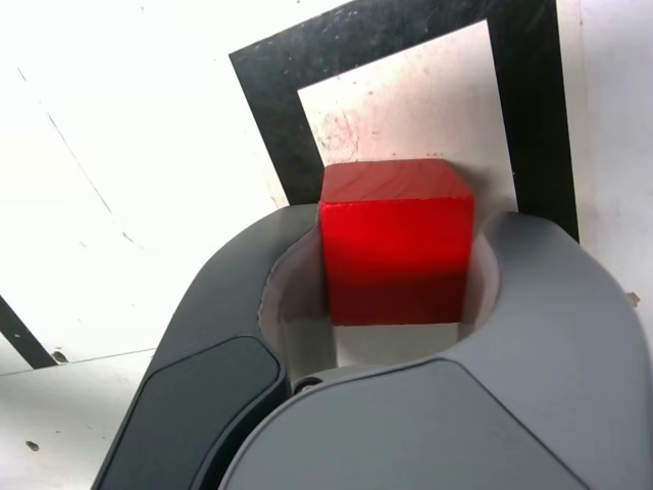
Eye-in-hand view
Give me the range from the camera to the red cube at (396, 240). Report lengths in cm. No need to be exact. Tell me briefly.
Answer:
The camera is 10 cm from the red cube at (396, 240).
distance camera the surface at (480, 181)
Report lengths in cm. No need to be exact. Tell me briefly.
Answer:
That's 14 cm.
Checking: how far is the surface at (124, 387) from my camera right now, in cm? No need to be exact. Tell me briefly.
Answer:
That's 22 cm.
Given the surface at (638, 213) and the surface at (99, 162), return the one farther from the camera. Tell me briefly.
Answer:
That's the surface at (99, 162).
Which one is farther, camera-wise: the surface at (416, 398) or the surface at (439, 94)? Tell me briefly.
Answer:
My answer is the surface at (439, 94).
